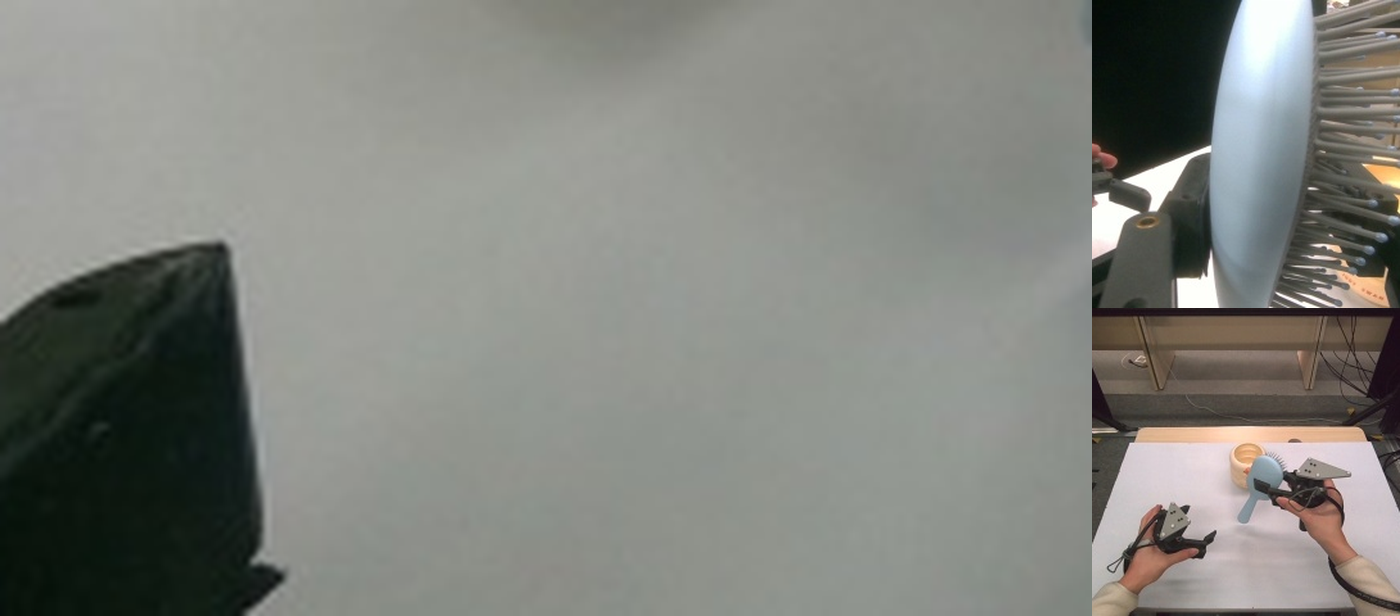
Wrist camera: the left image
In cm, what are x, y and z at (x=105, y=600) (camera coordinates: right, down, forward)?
(-2.3, 1.6, 8.0)

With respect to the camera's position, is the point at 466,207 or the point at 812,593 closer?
the point at 812,593

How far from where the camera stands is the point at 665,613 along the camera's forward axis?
191mm

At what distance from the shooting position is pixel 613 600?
19.4 cm

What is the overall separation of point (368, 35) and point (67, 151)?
60 mm

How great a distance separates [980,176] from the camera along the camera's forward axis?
22.5 cm

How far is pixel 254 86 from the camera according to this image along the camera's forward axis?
27.8cm

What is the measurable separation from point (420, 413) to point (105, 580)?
0.140 m

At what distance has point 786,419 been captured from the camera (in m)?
0.205

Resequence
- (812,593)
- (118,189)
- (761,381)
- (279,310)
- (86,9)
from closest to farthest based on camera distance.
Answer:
(812,593) < (761,381) < (279,310) < (118,189) < (86,9)

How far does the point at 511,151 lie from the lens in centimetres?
25.2

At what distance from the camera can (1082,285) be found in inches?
8.15

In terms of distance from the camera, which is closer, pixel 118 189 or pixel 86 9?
pixel 118 189

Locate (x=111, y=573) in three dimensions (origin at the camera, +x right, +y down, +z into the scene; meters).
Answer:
(-0.023, 0.014, 0.081)

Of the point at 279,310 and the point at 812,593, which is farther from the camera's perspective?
the point at 279,310

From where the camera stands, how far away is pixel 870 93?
24.3 cm

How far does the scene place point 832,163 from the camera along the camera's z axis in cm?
23.4

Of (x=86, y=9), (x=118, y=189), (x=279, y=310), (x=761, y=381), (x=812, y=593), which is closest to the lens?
(x=812, y=593)

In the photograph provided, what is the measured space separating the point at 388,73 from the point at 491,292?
2.45 inches

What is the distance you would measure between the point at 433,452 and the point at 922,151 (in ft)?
0.311

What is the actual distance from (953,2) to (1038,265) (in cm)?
6.6

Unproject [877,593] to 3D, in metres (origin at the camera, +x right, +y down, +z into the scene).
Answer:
(0.044, 0.038, 0.185)

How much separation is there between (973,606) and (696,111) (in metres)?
0.105
